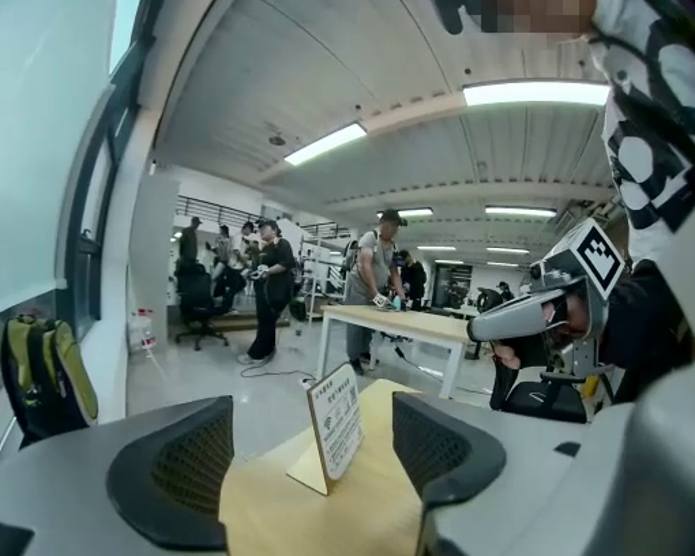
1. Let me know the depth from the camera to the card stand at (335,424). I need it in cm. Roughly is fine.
19cm
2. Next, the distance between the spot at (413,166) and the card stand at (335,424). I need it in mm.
3542mm
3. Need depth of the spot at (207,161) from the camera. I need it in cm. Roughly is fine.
270cm
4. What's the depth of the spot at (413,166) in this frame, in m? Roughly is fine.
3.01m
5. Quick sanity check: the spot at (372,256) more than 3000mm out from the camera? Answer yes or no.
no
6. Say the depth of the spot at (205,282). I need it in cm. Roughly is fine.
236cm
